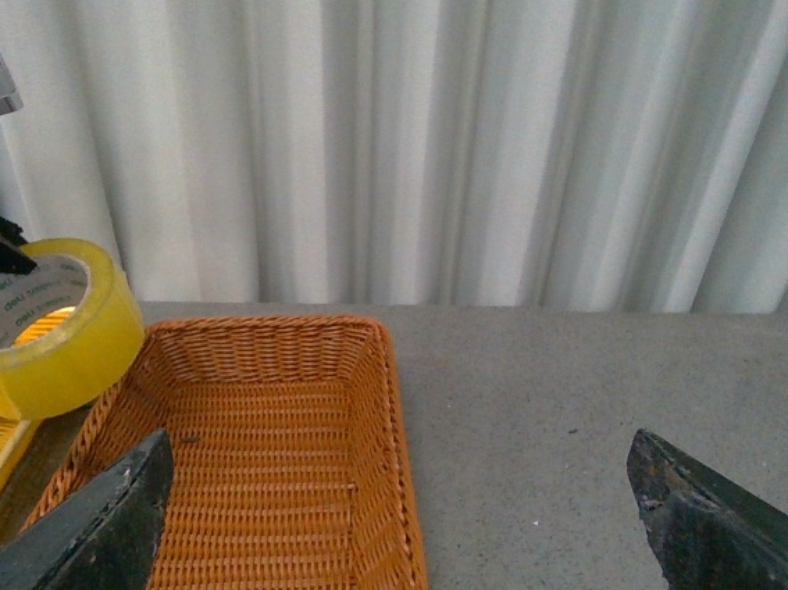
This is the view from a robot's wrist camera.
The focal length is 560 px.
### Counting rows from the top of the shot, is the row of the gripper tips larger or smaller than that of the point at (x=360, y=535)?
Smaller

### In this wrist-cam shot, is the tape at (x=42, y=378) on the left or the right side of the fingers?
Left

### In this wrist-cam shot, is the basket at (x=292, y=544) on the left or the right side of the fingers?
Left

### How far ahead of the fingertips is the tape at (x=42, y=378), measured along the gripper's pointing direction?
Approx. 17.1 cm

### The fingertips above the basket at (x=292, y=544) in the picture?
Yes

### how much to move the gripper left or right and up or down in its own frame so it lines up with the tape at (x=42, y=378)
Left: 17.6 cm / down: 11.1 cm

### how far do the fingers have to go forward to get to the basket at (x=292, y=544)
Approx. 18.1 cm

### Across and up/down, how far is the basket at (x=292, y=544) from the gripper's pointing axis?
Left: 4.5 cm / down: 26.3 cm

